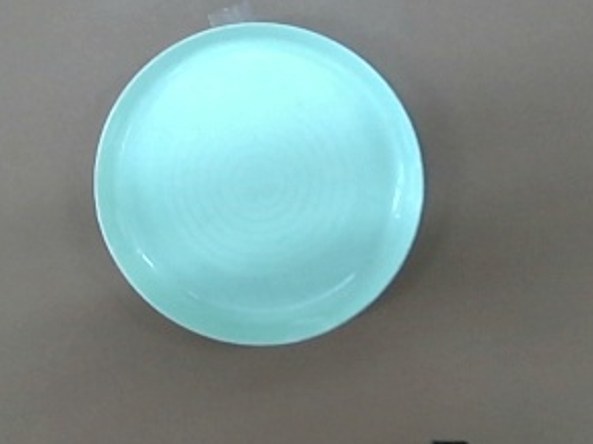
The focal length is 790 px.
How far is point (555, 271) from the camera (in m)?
0.459
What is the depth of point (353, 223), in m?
0.456
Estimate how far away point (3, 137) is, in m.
0.462
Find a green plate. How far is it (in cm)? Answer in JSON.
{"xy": [261, 186], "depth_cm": 45.6}
